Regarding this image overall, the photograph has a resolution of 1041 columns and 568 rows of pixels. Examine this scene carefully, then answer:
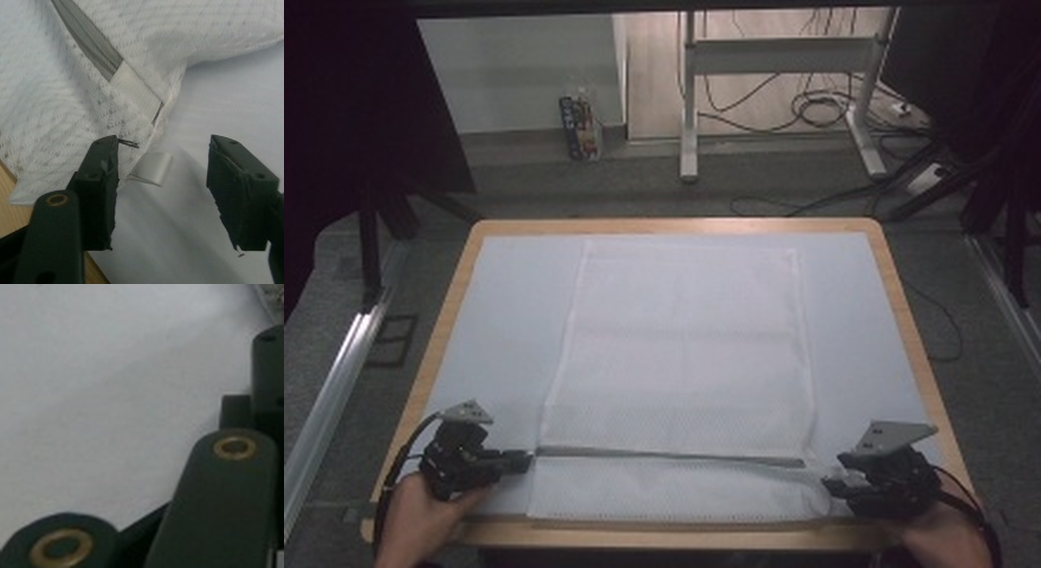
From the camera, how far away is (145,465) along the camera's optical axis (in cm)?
10.9

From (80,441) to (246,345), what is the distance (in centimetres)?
4.1

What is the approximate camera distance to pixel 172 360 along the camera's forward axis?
0.113 m

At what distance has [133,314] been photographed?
4.47 inches

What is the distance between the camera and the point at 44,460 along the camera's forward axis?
107 mm

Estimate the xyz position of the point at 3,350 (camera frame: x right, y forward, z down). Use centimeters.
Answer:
(-2.6, 11.0, -1.5)

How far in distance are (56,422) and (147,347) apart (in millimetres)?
24

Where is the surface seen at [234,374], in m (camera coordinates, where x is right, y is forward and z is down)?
(0.020, 0.114, -0.011)

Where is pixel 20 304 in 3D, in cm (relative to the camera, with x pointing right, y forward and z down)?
(-2.3, 11.1, -2.5)

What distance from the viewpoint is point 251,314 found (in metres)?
0.111

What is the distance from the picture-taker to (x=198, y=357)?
113 mm

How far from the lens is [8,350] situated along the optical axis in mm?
110

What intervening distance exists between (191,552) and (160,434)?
0.174 feet

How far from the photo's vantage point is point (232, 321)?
0.381 ft

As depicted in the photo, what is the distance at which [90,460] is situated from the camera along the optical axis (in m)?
0.108
